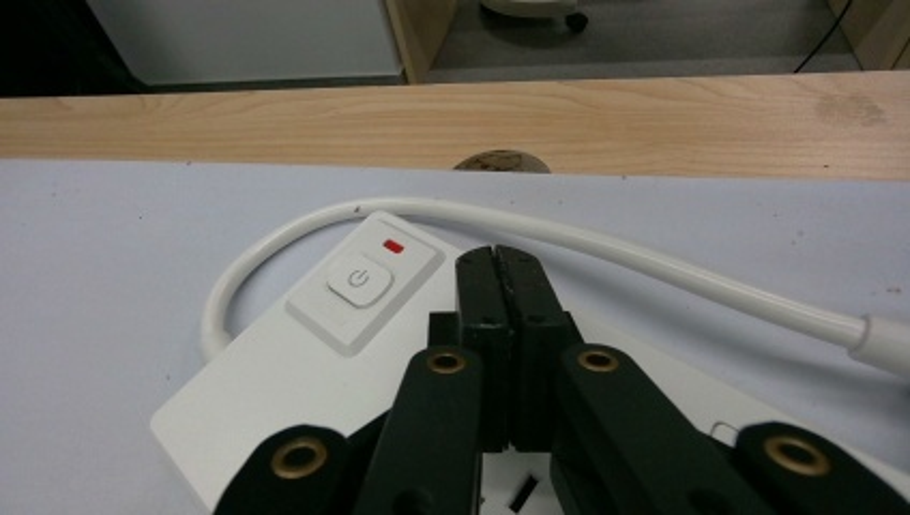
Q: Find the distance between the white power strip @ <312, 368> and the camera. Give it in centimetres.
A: 11.3 centimetres.
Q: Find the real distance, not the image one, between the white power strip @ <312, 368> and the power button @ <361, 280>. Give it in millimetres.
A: I get 26 millimetres.
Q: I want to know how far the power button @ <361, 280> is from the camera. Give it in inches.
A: It's 4.9 inches away.
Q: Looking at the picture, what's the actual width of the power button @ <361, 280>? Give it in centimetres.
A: Somewhere near 1.2 centimetres.
